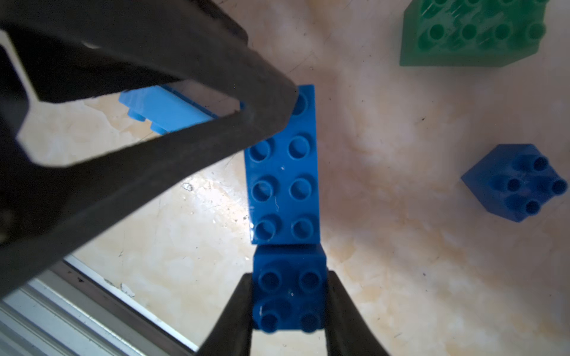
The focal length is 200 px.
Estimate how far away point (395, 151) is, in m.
0.138
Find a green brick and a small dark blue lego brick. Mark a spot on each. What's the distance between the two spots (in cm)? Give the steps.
Green brick: at (456, 32), depth ≈ 10.9 cm
Small dark blue lego brick: at (289, 268), depth ≈ 8.3 cm
Difference across the image ≈ 14.3 cm
Depth difference = 10.9 − 8.3 = 2.6 cm
Total distance = √(difference across the image² + depth difference²) = √(14.3² + 2.6²) = 14.5 cm
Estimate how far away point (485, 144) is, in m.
0.134
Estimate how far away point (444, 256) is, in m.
0.144
